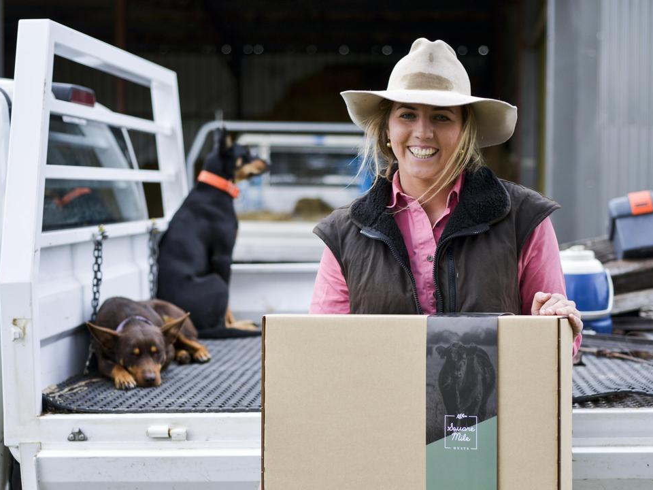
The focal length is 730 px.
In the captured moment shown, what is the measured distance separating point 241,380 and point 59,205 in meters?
1.02

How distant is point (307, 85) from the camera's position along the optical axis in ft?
61.3

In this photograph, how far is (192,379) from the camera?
2.93 meters

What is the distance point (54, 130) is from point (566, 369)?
230 cm

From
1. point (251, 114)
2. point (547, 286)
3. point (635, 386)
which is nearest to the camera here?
point (547, 286)

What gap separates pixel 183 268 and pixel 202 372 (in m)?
1.04

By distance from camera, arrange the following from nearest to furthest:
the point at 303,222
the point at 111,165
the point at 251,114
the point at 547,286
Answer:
the point at 547,286 → the point at 111,165 → the point at 303,222 → the point at 251,114

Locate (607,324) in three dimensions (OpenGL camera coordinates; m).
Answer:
(1.27, -0.36, -3.28)

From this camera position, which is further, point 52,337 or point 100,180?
point 100,180

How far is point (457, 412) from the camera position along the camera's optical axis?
5.04 ft

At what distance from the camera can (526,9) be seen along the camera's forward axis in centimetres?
1281

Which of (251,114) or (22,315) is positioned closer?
(22,315)

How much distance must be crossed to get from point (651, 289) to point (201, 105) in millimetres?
16265

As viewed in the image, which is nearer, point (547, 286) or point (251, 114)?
point (547, 286)

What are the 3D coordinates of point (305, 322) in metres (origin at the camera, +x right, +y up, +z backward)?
(-0.04, -0.17, -1.56)

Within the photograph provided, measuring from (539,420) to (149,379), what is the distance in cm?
173

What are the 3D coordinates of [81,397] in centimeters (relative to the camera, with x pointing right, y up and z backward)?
(-83, -52, -249)

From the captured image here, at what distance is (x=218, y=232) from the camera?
14.1 feet

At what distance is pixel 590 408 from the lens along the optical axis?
2087 millimetres

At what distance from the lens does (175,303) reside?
3.97 m

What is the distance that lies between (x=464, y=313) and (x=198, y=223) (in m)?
2.72

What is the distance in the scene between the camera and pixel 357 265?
6.34 ft

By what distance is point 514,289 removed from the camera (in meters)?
1.89
